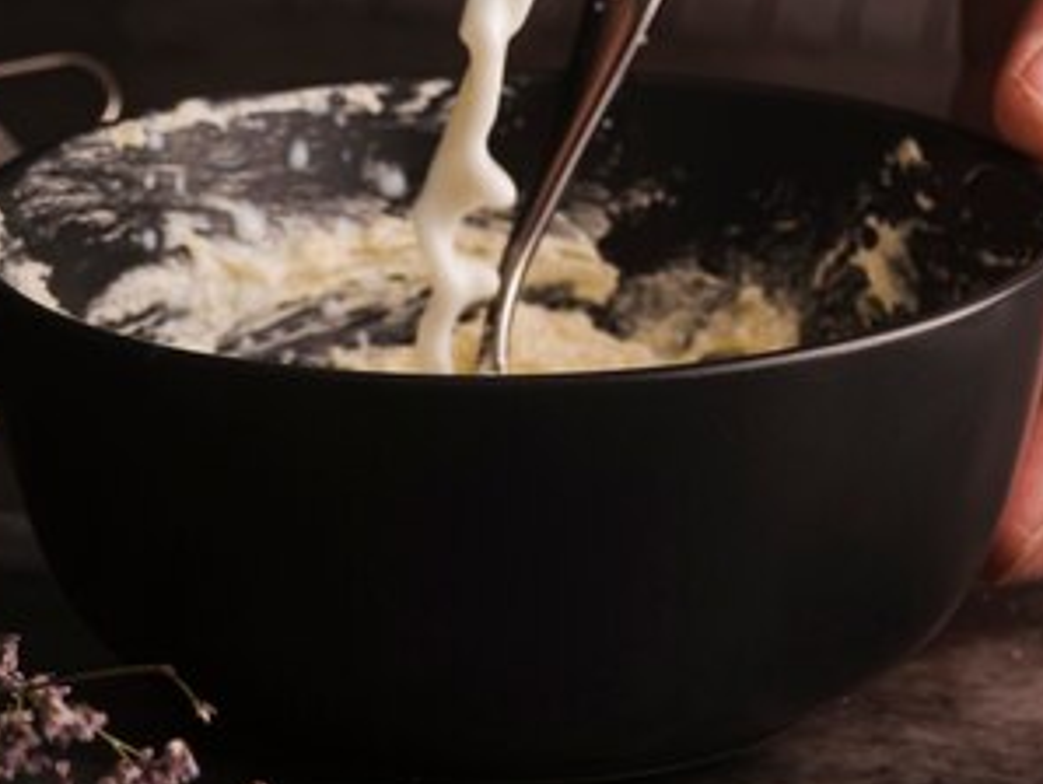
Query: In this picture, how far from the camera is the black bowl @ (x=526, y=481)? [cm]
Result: Around 63.1 centimetres.
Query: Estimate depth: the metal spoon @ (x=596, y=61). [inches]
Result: Around 30.4 inches.
